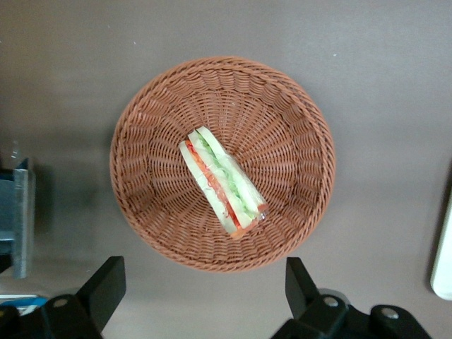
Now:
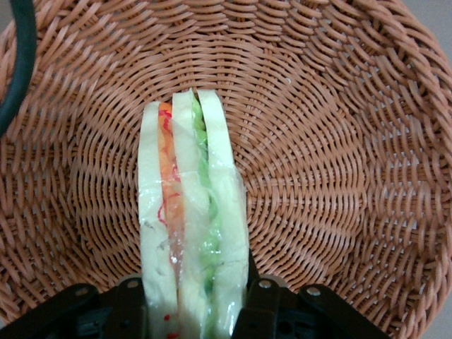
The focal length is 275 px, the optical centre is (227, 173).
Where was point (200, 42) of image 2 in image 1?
[185, 103]
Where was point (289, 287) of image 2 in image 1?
on the gripper
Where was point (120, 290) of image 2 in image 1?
on the gripper
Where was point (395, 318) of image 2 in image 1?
on the gripper
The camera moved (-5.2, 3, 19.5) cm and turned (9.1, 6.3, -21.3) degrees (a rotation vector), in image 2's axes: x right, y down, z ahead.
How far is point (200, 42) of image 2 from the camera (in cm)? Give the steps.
In image 1: (185, 103)
Lens distortion: small
Without the rotation = (185, 103) rotated by (-9.1, -6.3, 21.3) degrees = (176, 131)
Parallax in y = 131 - 42 = 89 px
Pixels from centre = 131 - 173 = -42 px
Depth = (focal length * move down - pixels from centre * move ahead) / parallax = (275 * 3 - (-42) * 19.5) / 89 = (825 - (-819)) / 89 = 1644 / 89 = 18.5 cm
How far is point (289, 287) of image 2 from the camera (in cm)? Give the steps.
In image 1: it moves with the camera, so can't triangulate
Depth by eye ≈ 13.4 cm
